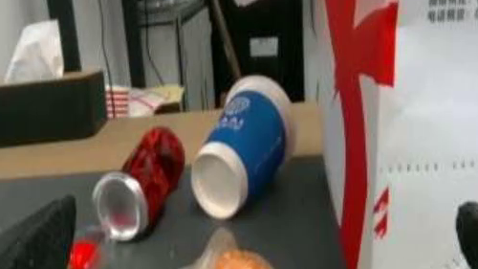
Question: the blue-and-white paper cup near [250, 141] how wide
[a] 3.2 inches
[b] 10.4 inches
[c] 5.8 inches
[d] 1.8 inches
Answer: [a] 3.2 inches

Question: For this image, determine the depth of the blue-and-white paper cup near [250, 141].
[a] 18.7 inches
[b] 37.2 inches
[c] 4.7 inches
[d] 9.4 inches
Answer: [a] 18.7 inches

